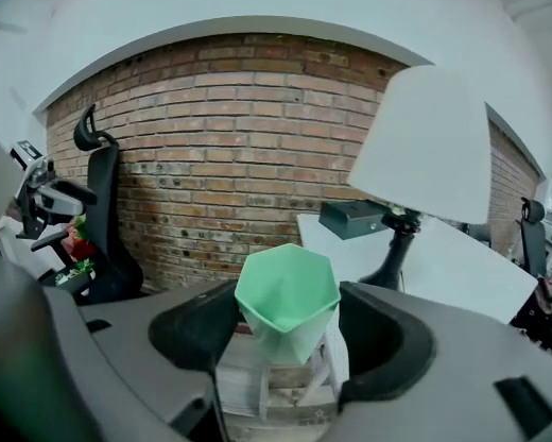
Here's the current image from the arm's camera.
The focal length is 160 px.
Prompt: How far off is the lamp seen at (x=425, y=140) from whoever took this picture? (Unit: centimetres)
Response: About 11.3 cm.

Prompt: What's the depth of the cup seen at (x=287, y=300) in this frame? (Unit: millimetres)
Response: The camera is 126 mm from the cup seen at (x=287, y=300).

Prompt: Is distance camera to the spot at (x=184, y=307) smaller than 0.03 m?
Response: No.

